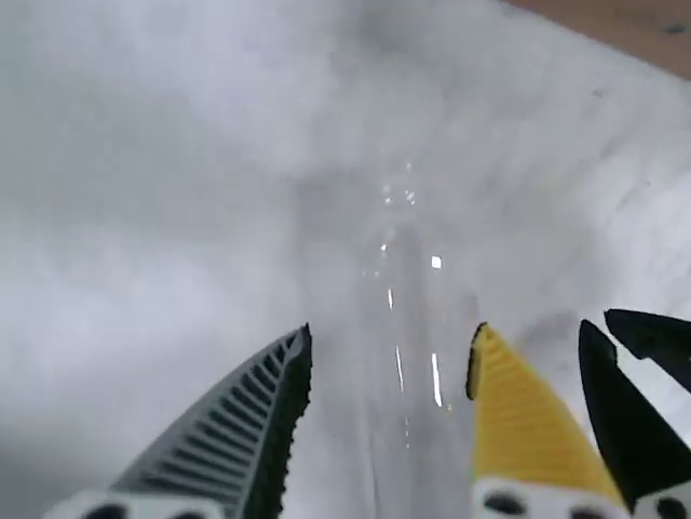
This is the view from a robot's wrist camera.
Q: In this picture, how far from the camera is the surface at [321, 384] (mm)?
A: 177 millimetres.
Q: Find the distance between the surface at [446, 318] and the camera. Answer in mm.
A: 173 millimetres.
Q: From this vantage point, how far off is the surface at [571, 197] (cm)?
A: 16.3 centimetres.
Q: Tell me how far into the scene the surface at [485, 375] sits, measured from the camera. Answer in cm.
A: 10.5 centimetres.
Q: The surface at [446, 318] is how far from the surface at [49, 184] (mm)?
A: 136 millimetres.
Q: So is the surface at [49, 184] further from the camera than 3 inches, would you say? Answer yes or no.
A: Yes.
